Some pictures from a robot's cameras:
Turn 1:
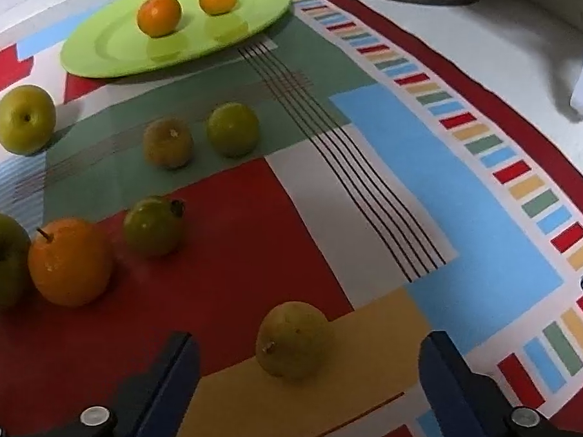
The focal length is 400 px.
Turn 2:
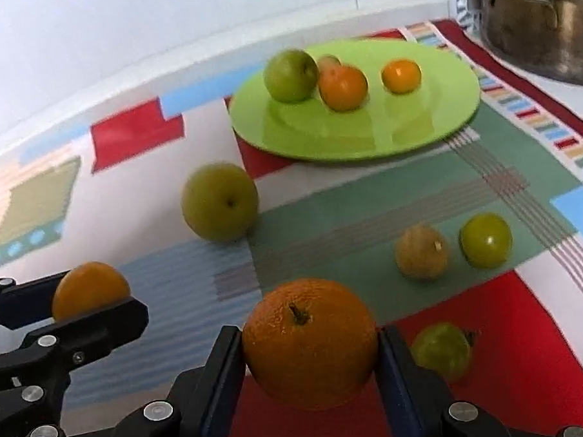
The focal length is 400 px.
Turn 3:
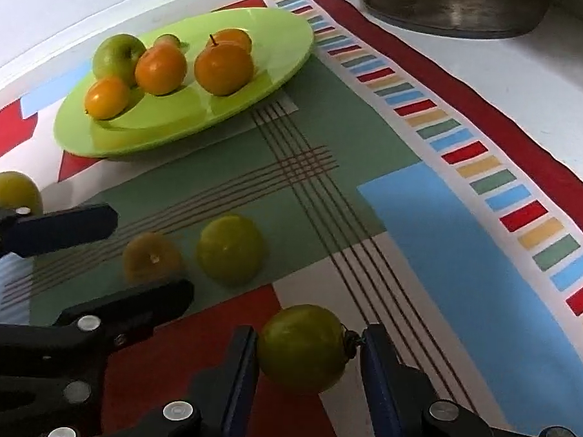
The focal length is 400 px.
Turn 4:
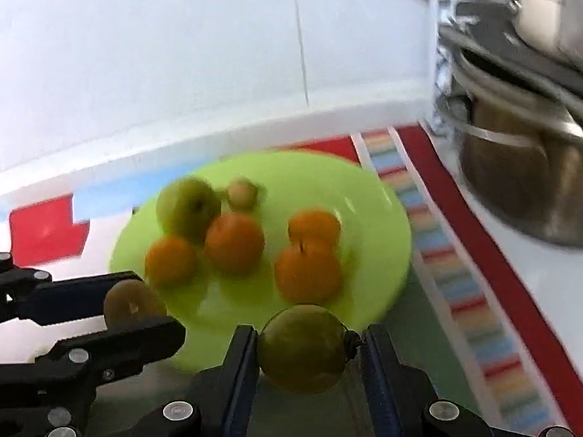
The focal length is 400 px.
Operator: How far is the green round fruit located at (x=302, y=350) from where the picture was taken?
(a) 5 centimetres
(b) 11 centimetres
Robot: (b)
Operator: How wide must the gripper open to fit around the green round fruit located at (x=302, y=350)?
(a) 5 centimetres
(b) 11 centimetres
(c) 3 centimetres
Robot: (c)
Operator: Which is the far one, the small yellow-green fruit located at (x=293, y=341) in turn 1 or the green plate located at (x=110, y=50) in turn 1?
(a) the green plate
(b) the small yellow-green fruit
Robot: (a)
